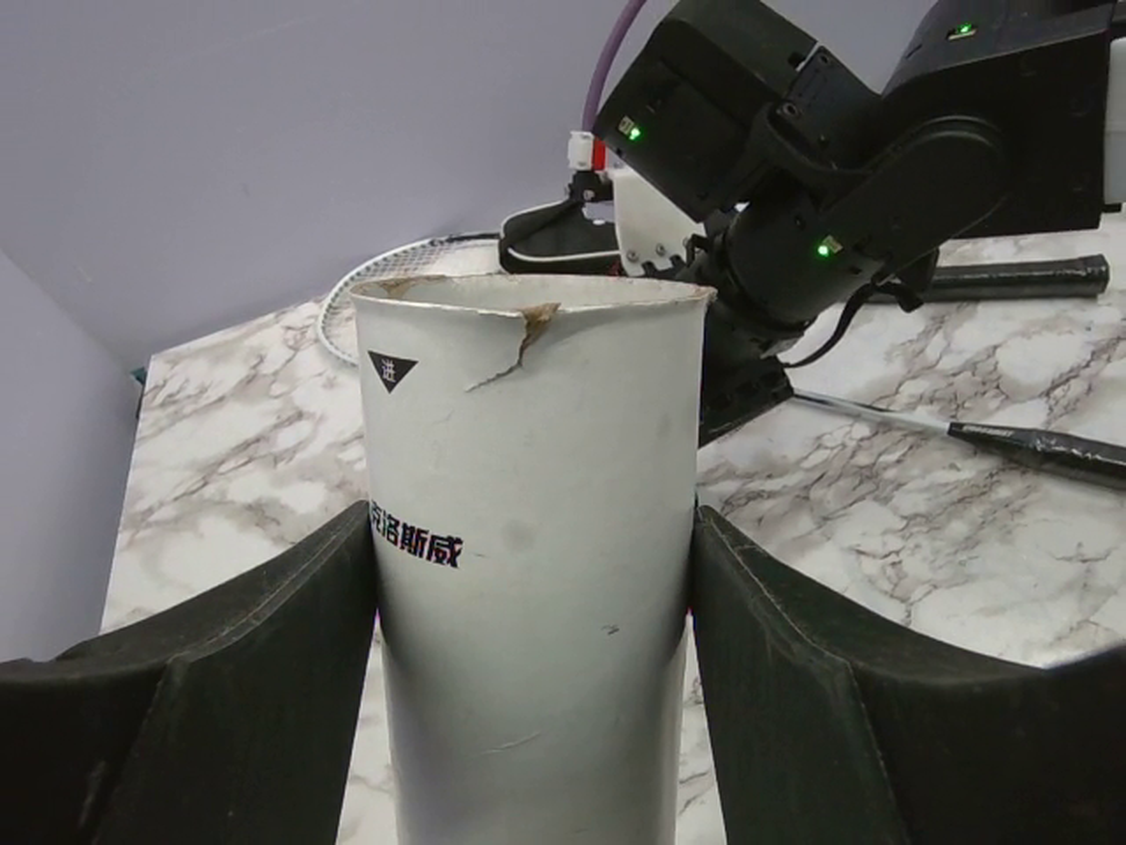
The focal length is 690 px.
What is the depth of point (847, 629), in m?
0.081
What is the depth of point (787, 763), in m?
0.080
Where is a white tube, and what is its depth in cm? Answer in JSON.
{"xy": [533, 400], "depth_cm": 10.1}
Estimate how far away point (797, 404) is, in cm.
51.0
